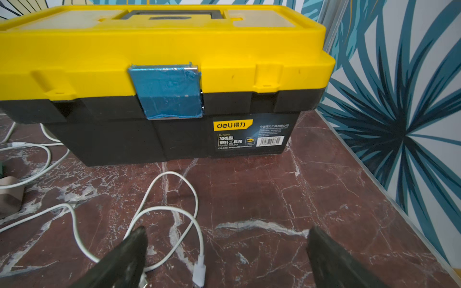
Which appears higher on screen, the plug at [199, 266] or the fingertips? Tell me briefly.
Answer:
The fingertips are higher in the image.
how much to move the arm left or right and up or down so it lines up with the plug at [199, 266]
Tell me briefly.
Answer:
Move 28 millimeters to the left and 92 millimeters down to align with the plug at [199, 266].
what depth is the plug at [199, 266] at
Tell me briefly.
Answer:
It's about 165 millimeters away.
